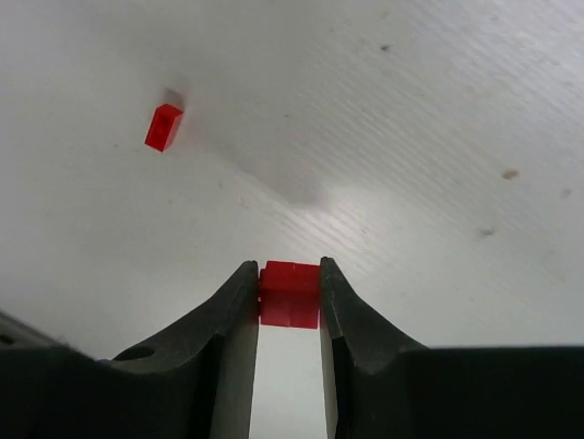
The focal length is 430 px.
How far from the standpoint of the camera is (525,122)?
0.520ft

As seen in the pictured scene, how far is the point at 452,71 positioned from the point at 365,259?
0.085 m

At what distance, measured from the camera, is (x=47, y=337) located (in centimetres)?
23.7

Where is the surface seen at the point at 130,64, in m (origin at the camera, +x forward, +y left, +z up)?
(0.165, 0.062, 0.059)

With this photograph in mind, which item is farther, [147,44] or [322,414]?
[322,414]

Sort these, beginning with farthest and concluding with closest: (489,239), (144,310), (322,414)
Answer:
1. (322,414)
2. (144,310)
3. (489,239)

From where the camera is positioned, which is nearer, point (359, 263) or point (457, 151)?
point (457, 151)

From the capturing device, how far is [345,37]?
0.500ft

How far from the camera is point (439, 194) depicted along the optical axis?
0.175 meters

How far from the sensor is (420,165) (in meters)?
0.170

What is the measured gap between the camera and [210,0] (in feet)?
0.497

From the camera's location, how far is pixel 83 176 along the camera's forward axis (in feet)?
0.621

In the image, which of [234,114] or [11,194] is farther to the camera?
[11,194]

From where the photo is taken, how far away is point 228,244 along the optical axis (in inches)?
7.74

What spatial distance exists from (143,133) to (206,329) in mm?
114

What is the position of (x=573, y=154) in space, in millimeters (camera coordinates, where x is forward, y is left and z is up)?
(162, -109, 25)

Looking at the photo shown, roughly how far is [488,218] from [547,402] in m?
0.160

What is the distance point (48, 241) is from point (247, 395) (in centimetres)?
14.5

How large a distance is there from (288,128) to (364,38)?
1.70 inches

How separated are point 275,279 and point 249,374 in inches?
1.56

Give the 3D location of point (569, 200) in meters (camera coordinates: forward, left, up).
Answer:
(0.170, -0.113, 0.008)

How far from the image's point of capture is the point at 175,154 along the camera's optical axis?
180 mm

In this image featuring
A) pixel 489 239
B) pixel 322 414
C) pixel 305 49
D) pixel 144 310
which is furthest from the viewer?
pixel 322 414
